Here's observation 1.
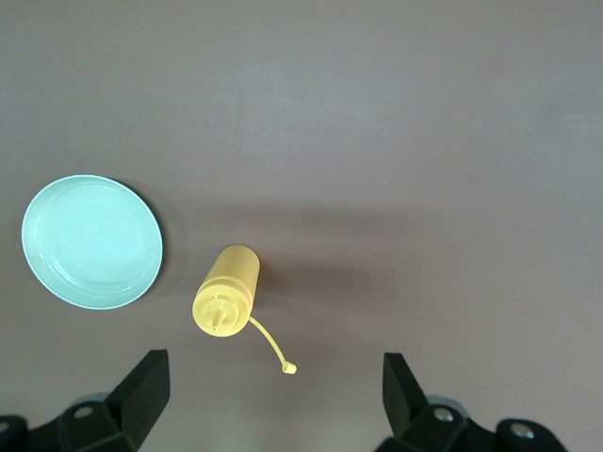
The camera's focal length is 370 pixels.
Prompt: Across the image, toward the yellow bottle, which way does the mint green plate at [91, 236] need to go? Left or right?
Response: right

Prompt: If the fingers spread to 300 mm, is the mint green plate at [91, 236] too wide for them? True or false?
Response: false

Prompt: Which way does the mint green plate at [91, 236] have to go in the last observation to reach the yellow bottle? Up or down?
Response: down

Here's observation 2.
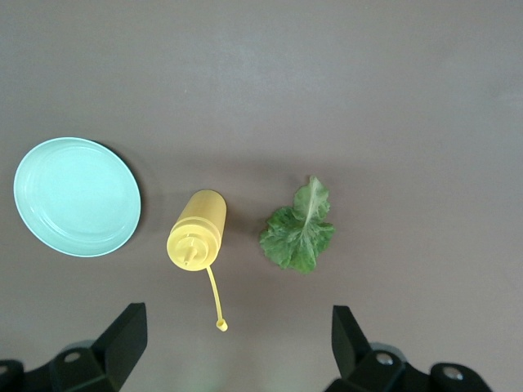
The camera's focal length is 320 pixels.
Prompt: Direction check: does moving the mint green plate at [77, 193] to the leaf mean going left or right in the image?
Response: right

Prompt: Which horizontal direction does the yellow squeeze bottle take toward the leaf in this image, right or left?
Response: right

